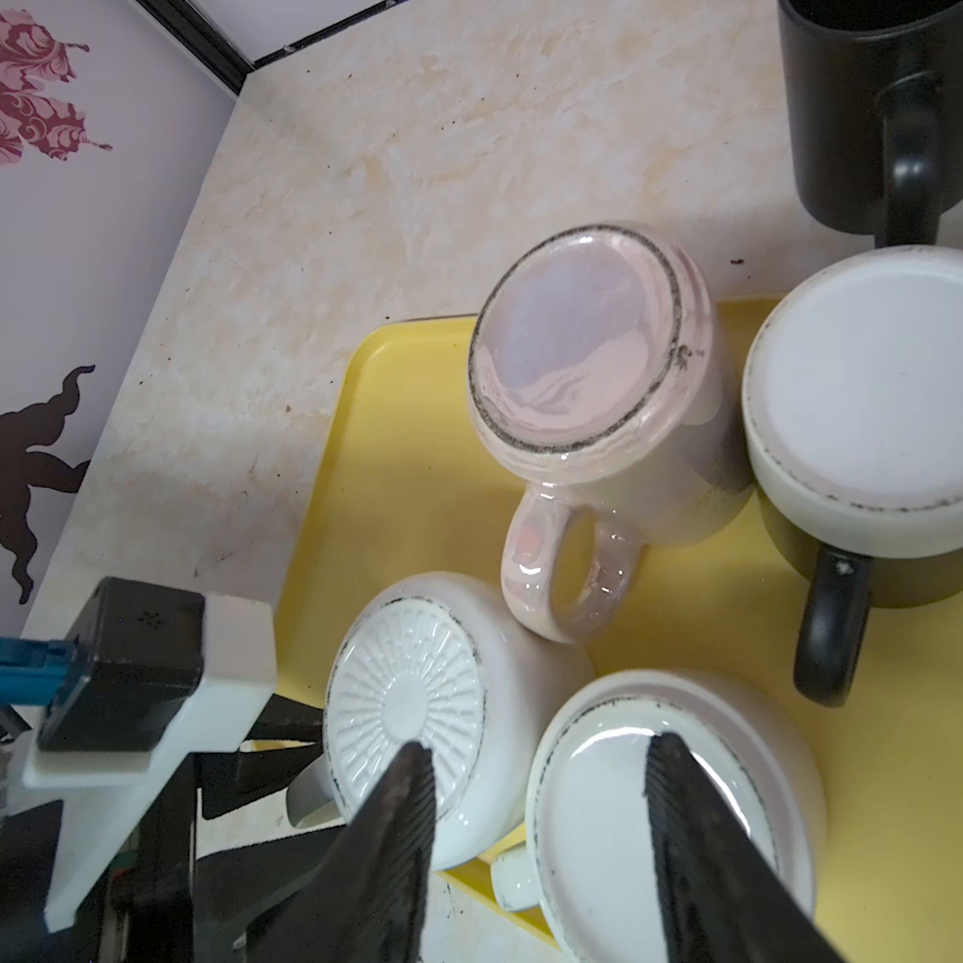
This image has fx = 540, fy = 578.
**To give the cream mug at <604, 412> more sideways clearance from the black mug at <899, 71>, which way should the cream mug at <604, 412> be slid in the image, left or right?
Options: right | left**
left

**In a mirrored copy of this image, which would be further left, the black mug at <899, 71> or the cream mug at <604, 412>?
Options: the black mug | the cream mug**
the black mug

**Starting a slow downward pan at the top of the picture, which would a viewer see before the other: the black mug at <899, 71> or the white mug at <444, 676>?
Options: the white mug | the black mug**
the black mug

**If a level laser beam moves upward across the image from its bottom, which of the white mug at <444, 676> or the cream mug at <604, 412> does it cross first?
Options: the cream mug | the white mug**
the white mug

